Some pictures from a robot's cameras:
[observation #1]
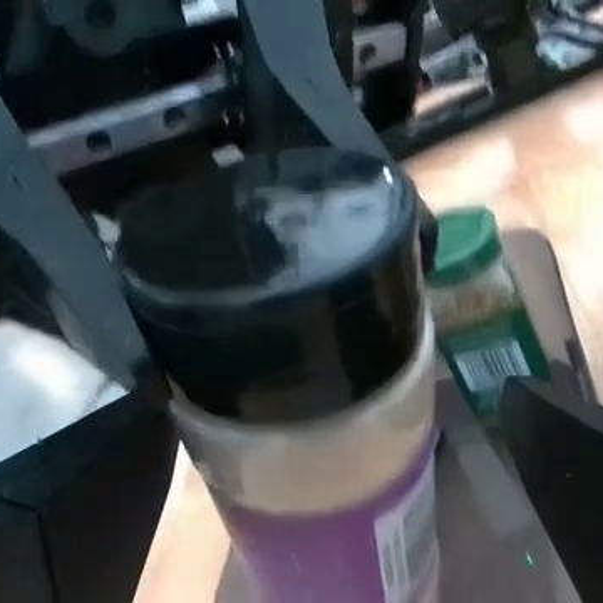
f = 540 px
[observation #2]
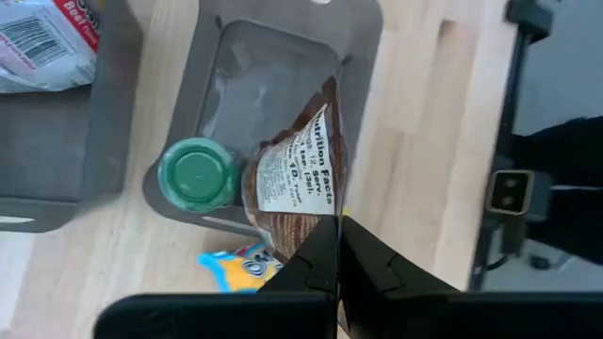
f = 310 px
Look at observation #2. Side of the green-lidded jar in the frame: left.
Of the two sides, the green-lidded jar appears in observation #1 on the right.
